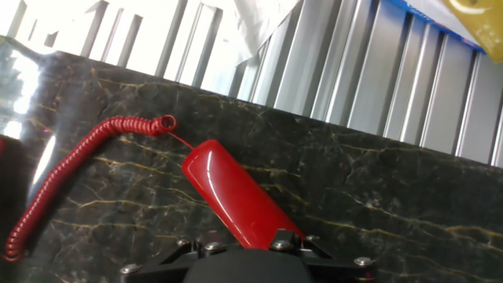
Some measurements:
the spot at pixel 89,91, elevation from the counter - 0.0 centimetres
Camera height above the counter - 35.9 centimetres
